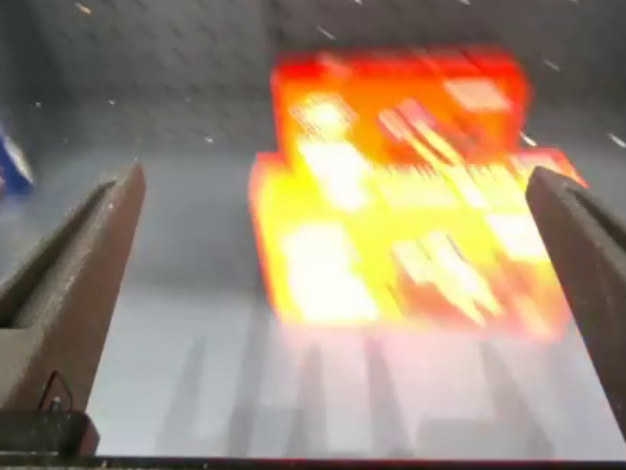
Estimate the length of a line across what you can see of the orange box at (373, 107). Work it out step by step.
Physical size ≈ 16.5 cm
Endpoints: (275, 112), (526, 101)
Apparent size = √((526 - 275)² + (112 - 101)²) = 251 px
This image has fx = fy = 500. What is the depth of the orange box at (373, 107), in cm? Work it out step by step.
Distance = focal length · physical size / apparent size = 500 · 16.5 / 251 = 32.9 cm
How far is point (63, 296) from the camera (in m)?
0.079
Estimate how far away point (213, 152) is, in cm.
43.0
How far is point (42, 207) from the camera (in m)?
0.419
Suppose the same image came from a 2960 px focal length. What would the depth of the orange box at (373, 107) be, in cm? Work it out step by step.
Distance = focal length · physical size / apparent size = 2960 · 16.5 / 251 = 194.6 cm
